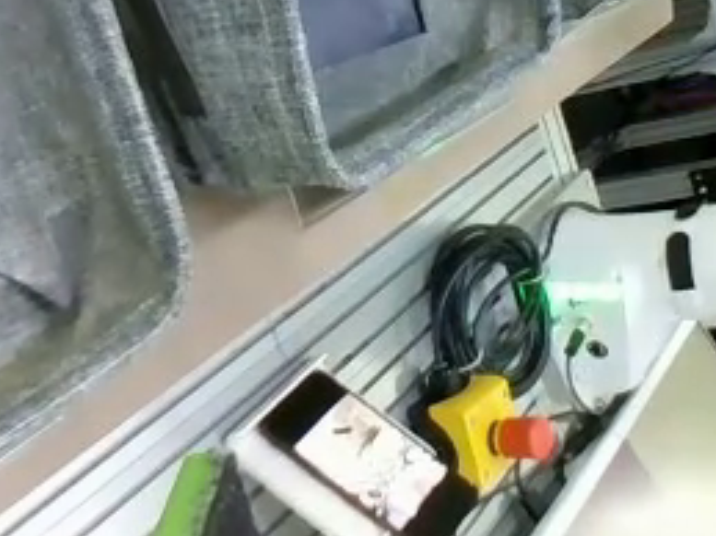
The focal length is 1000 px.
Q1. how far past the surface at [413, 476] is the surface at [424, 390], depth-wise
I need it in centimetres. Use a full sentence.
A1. Relative to the surface at [413, 476], the surface at [424, 390] is further back by 16.0 centimeters.

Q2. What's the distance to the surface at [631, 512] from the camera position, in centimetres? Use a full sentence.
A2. The camera is separated from the surface at [631, 512] by 97.8 centimeters.

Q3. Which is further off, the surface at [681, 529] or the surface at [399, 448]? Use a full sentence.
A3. Between the surface at [681, 529] and the surface at [399, 448], the more distant from the lens is the surface at [681, 529].

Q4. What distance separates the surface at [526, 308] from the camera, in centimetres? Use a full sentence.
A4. The camera is separated from the surface at [526, 308] by 93.6 centimeters.

